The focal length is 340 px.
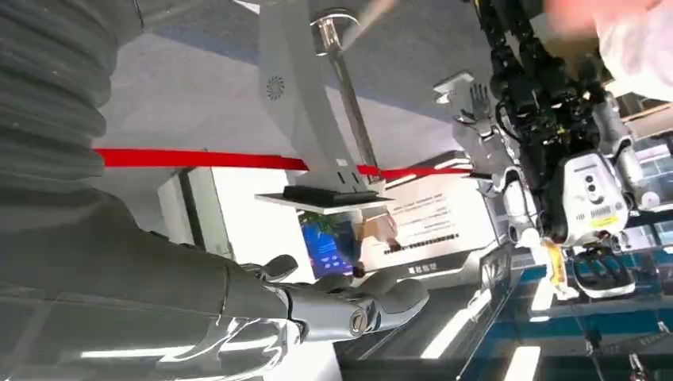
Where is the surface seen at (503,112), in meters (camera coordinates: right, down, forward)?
(0.846, -0.410, 1.737)

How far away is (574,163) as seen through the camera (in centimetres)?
152.6

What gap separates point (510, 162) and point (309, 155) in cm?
99.2

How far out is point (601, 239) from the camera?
1546mm

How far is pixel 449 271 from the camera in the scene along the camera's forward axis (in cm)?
726.9

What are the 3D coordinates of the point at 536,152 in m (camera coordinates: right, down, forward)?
(0.956, -0.197, 1.639)

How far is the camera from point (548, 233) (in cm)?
162.7

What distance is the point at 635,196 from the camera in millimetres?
1587

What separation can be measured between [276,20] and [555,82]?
4.426 ft

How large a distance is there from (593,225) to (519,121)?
57.3 cm

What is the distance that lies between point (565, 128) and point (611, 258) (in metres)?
0.646

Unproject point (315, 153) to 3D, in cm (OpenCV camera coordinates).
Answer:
(-7.7, -14.1, 122.8)

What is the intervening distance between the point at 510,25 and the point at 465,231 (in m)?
5.798

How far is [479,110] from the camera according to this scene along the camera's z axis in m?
1.696

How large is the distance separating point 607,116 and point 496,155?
1.872 feet

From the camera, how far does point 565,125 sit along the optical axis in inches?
64.20

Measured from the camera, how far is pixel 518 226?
1.605 m

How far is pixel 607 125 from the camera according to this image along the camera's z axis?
1.643m
